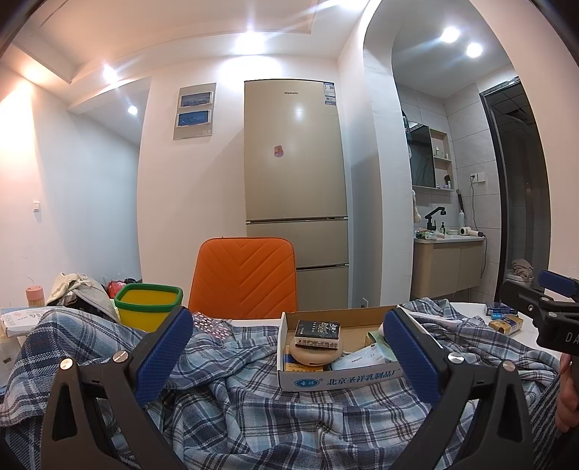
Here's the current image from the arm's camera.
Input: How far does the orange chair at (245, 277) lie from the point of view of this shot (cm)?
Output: 69.5 cm
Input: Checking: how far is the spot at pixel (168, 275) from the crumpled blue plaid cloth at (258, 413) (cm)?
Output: 162.5 cm
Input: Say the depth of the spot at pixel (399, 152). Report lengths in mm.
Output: 1247 mm
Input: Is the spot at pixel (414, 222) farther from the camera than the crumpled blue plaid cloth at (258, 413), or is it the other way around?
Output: the spot at pixel (414, 222)
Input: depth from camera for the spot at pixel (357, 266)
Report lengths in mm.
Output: 1625 mm
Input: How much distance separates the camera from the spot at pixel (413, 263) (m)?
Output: 1.408 m
